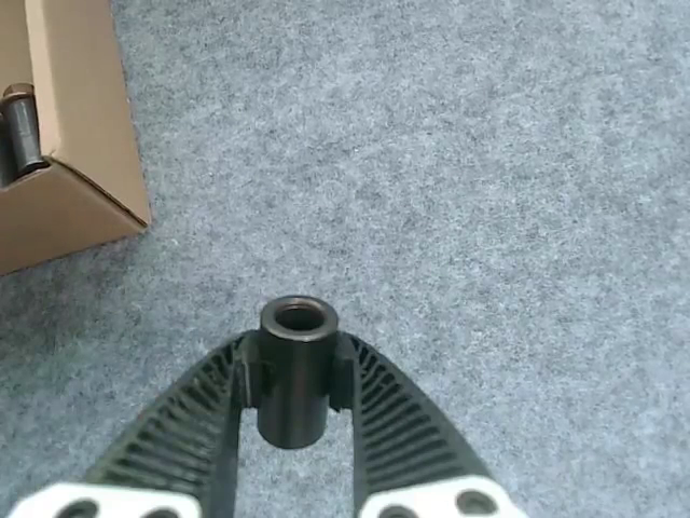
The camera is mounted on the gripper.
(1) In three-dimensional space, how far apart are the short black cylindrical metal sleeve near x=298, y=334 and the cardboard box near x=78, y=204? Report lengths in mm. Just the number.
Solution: 106
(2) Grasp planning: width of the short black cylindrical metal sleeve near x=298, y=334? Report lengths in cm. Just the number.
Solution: 1.6
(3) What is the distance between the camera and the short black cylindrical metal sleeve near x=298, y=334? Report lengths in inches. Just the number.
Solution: 4.4
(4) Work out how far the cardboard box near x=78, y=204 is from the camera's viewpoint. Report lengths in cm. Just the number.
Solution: 16.9
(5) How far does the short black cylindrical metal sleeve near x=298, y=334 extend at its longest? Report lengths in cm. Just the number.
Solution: 4.0
